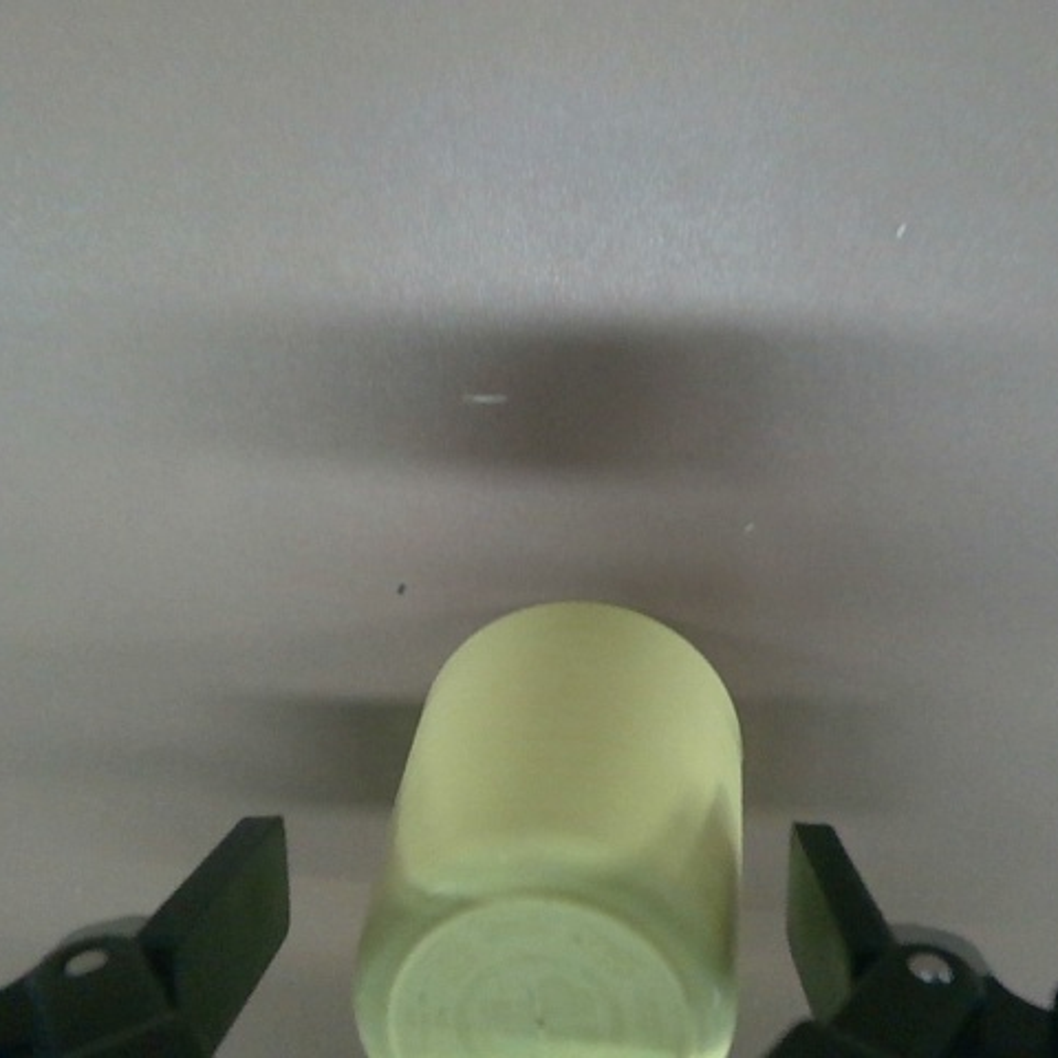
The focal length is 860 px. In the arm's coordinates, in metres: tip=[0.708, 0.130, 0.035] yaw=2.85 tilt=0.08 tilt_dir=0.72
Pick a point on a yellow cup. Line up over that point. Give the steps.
Yellow cup: at (565, 838)
Where the gripper would land: (546, 842)
Error right in the image ≈ 0.007 m
Error up in the image ≈ 0.024 m
Image right, in the arm's axes = (cos(yaw), sin(yaw)) = (cos(2.85), sin(2.85)) = (-0.958, 0.287)
Image up, in the arm's axes = (-sin(yaw), cos(yaw)) = (-0.287, -0.958)
Move = error right × image right + error up × image up = 0.007 × (-0.958, 0.287) + 0.024 × (-0.287, -0.958) = (-0.014, -0.021) m
New position = tip + move = (0.708, 0.130) + (-0.014, -0.021) = (0.694, 0.109) m
Distance to move = √((-0.014)² + (-0.021)²) = 0.025 m
Lined up before moving (within 0.02 m)? 0.025 ≥ 0.02, so no
